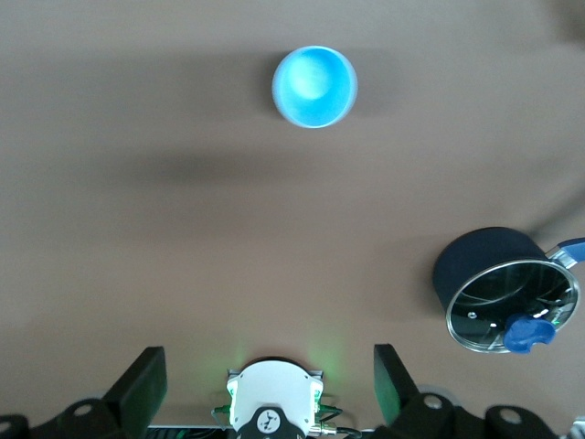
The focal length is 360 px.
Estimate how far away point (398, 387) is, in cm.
11.5
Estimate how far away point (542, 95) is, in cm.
40.9
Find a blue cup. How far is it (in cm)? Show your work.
Position in the image: (315, 81)
Edges: (272, 86), (356, 86)
Span in pixels = 356 - 272 = 84 px
Actual span ~ 9.3 cm
Depth = focal length * actual span / span in pixels = 360 * 9.3 / 84 = 39.9 cm
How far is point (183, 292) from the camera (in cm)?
58.6
